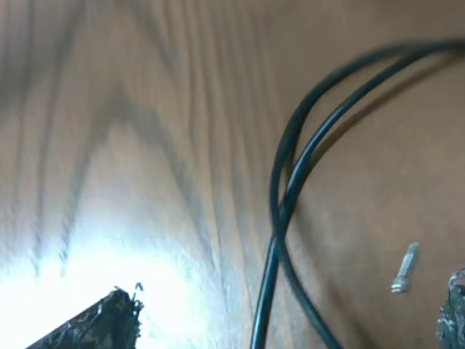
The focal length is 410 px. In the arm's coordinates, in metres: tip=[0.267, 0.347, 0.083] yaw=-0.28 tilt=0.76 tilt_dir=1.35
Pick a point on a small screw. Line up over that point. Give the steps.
Small screw: pixel (412, 252)
Spot straight below the gripper: (290, 326)
Offset right in the picture ≈ 0.055 m
Offset up in the picture ≈ 0.032 m
Picture right, in the arm's axes = (cos(yaw), sin(yaw)) = (cos(-0.28), sin(-0.28)) = (0.961, -0.276)
Picture up, in the arm's axes = (-sin(yaw), cos(yaw)) = (0.276, 0.961)
Move = offset right × picture right + offset up × picture up = 0.055 × (0.961, -0.276) + 0.032 × (0.276, 0.961) = (0.062, 0.016) m
Target = tip + move = (0.267, 0.347) + (0.062, 0.016) = (0.329, 0.363) m
Distance to move = √(0.062² + 0.016²) = 0.064 m
Lined up before the move (within 0.02 m)? 0.064 ≥ 0.02, so no
